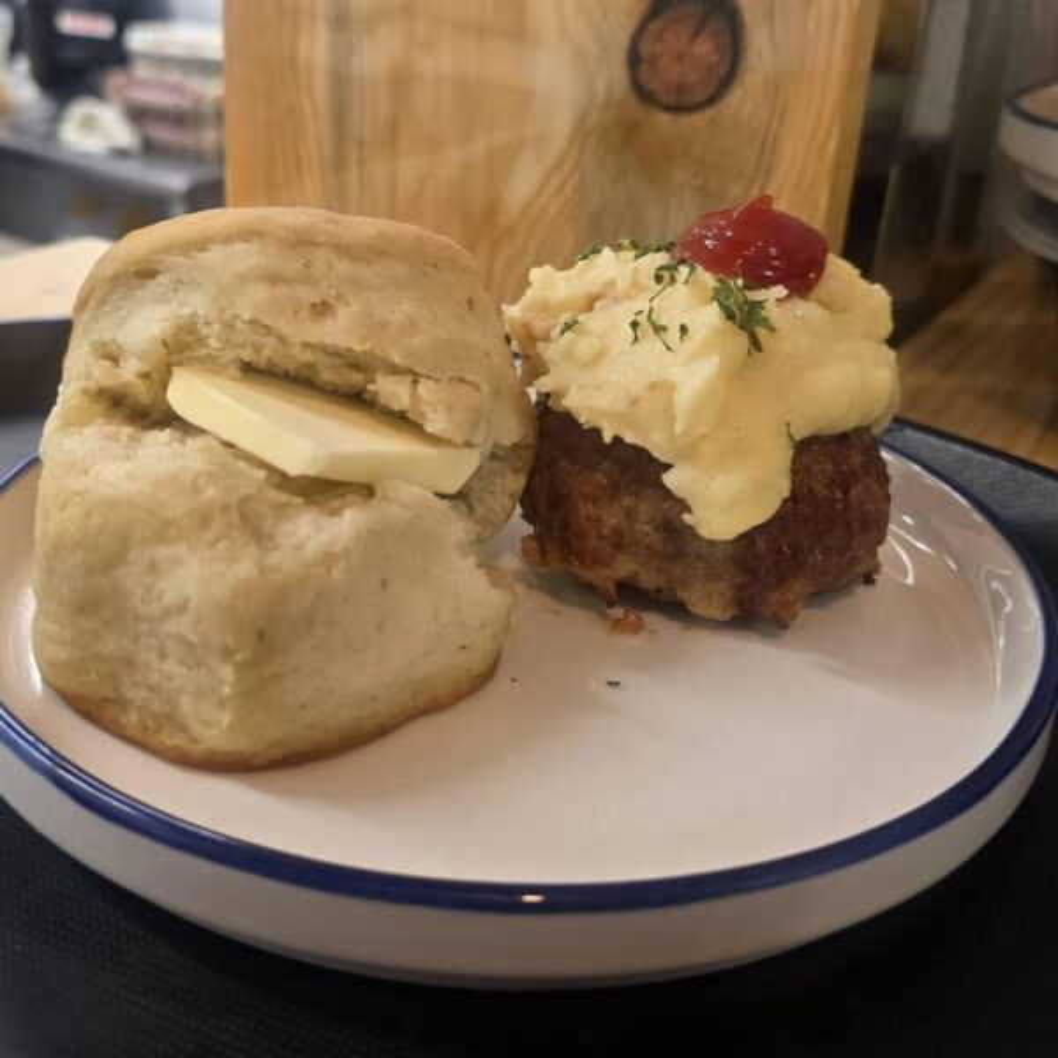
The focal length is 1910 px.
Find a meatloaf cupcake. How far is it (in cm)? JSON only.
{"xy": [709, 417], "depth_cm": 33.2}
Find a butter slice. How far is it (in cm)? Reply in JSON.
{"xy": [318, 431], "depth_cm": 30.9}
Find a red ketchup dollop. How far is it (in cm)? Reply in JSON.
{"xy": [757, 245], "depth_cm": 35.4}
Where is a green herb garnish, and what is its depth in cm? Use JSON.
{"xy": [741, 311], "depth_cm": 34.0}
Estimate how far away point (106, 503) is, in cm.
30.1
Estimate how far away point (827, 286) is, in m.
0.362
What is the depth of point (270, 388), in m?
0.316
